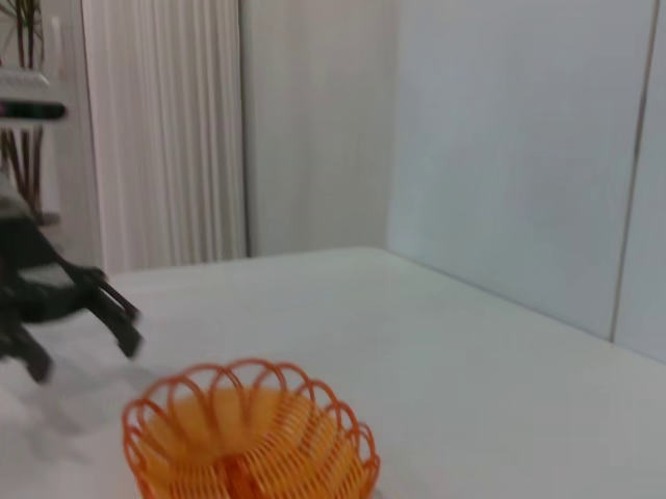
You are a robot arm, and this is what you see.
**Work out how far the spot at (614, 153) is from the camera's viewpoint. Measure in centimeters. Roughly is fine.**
58 centimeters.

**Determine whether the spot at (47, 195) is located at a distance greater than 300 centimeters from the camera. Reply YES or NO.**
NO.

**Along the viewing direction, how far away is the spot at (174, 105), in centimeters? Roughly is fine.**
169 centimeters.

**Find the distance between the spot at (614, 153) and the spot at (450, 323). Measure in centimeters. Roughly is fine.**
22 centimeters.

